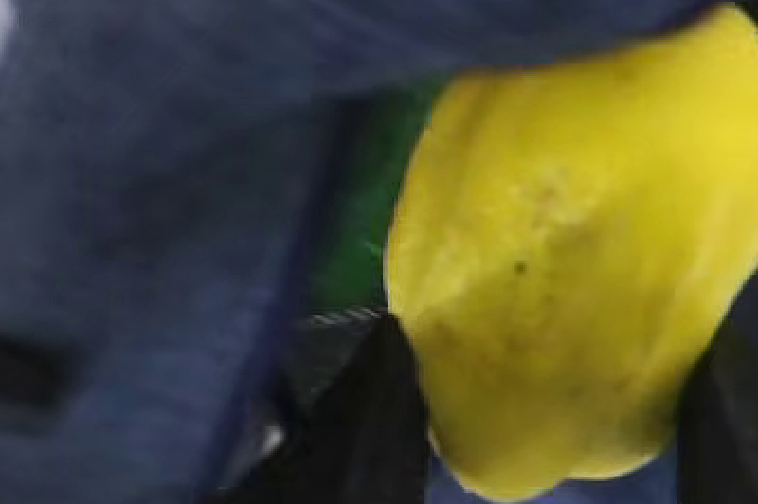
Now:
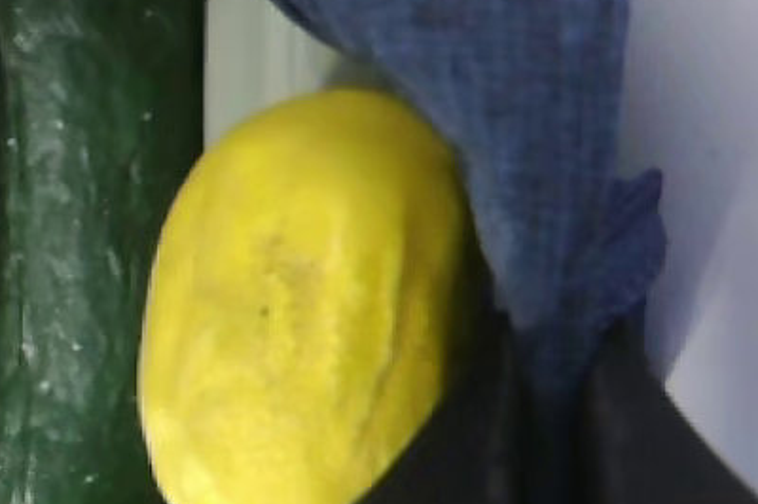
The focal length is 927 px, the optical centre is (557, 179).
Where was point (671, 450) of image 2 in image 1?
on the gripper
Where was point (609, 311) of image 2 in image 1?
on the gripper
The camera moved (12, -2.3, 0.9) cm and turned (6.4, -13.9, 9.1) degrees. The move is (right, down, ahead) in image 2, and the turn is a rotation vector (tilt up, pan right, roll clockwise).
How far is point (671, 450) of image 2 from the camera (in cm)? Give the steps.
In image 1: it moves with the camera, so can't triangulate
Depth by eye: about 8.4 cm
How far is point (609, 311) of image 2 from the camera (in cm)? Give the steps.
In image 1: it moves with the camera, so can't triangulate
Depth by eye: about 11.6 cm
